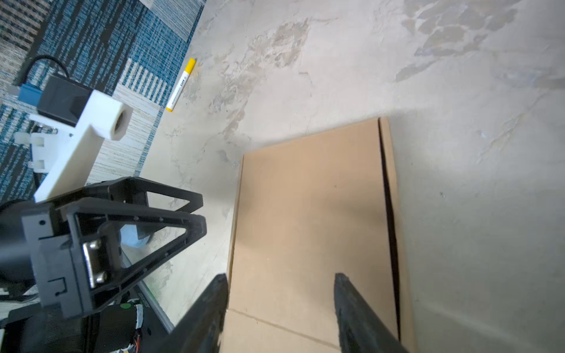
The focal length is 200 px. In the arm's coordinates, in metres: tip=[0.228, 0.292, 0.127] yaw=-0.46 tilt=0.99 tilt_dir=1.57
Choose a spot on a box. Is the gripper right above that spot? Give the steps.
Box: at (305, 213)
Where the gripper would land: (329, 279)
Error right in the image ≈ -0.016 m
Error up in the image ≈ 0.047 m
Image right, in the arm's axes = (cos(yaw), sin(yaw)) = (cos(-0.46), sin(-0.46)) = (0.896, -0.444)
Image up, in the arm's axes = (-sin(yaw), cos(yaw)) = (0.444, 0.896)
Move = error right × image right + error up × image up = -0.016 × (0.896, -0.444) + 0.047 × (0.444, 0.896) = (0.007, 0.049) m
Target = tip + move = (0.228, 0.292) + (0.007, 0.049) = (0.235, 0.341) m
Length of the move = √(0.007² + 0.049²) = 0.049 m
Lined up (within 0.02 m)? 0.049 ≥ 0.02, so no
